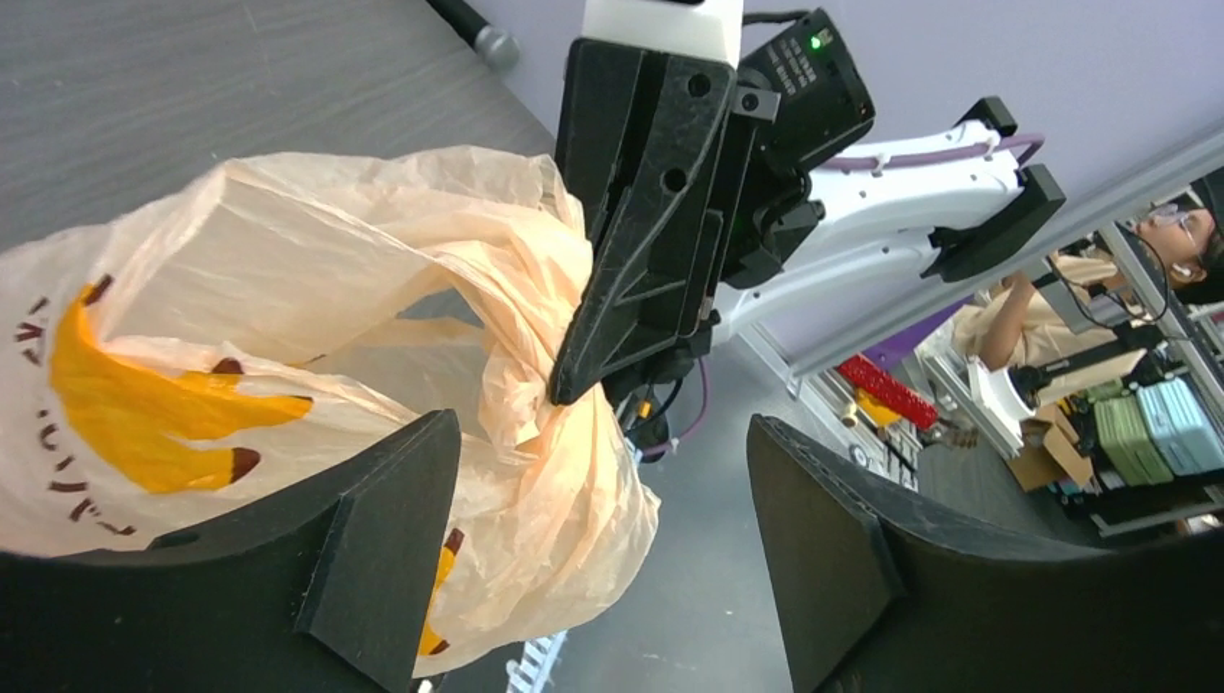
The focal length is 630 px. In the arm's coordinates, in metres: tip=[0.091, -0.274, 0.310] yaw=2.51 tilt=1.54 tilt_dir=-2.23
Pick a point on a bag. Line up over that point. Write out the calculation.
Bag: pixel (218, 360)
Going straight down, the gripper lands at: (498, 490)
Gap right in the image ≈ -0.078 m
Gap up in the image ≈ 0.004 m
Image right, in the arm's axes = (cos(yaw), sin(yaw)) = (cos(2.51), sin(2.51)) = (-0.807, 0.590)
Image up, in the arm's axes = (-sin(yaw), cos(yaw)) = (-0.590, -0.807)
Move = gap right * image right + gap up * image up = -0.078 * (-0.807, 0.590) + 0.004 * (-0.590, -0.807) = (0.061, -0.049) m
Target = tip + move = (0.091, -0.274) + (0.061, -0.049) = (0.152, -0.323) m
Distance to move = sqrt(0.061^2 + (-0.049)^2) = 0.078 m
Lined up already (within 0.02 m)? 0.078 >= 0.02, so no
